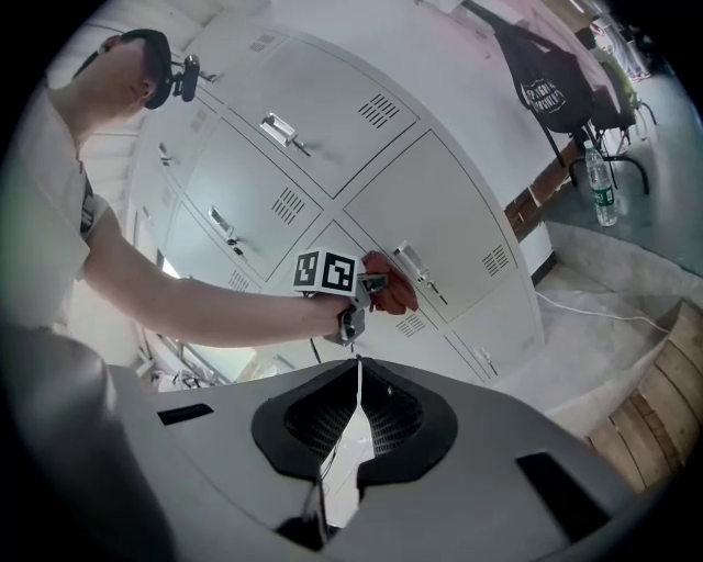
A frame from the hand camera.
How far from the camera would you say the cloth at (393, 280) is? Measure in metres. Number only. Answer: 0.342
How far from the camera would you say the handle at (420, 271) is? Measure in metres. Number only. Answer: 0.364
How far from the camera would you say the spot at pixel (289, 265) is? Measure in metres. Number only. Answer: 0.398
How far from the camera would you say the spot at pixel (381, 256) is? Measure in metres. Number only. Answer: 0.350
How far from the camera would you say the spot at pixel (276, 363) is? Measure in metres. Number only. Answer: 0.574
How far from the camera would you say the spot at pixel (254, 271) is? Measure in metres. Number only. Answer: 0.419
